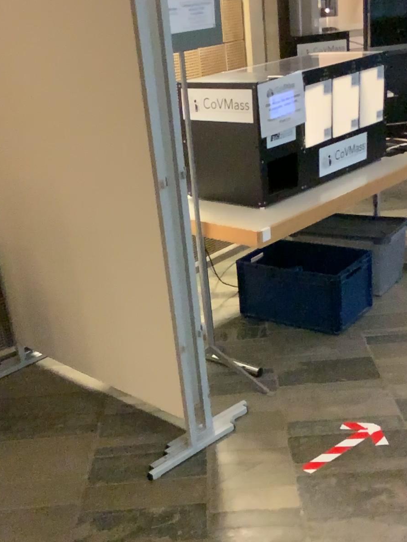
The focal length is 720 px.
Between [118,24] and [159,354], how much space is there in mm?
1146

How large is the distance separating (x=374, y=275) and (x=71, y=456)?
199 cm

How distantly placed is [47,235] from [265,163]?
969mm

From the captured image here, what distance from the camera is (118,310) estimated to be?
2.77 m

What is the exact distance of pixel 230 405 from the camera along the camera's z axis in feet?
9.73

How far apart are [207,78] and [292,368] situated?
1.33 m

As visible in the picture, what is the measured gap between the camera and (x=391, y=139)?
402 cm

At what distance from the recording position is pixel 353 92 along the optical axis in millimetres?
3519

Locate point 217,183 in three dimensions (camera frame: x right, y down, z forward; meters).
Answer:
(0.06, -0.38, 3.19)

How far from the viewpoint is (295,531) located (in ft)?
7.38

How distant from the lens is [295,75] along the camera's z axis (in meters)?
3.23

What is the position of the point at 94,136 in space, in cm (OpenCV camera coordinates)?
(-38, -46, 251)

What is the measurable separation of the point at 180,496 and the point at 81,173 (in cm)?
121

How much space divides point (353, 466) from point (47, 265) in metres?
1.49

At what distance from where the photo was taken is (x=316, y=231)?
403 centimetres

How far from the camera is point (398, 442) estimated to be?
8.68ft

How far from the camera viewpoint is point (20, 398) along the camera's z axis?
3263 millimetres

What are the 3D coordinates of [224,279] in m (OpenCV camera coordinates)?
(0.11, 0.05, 3.82)
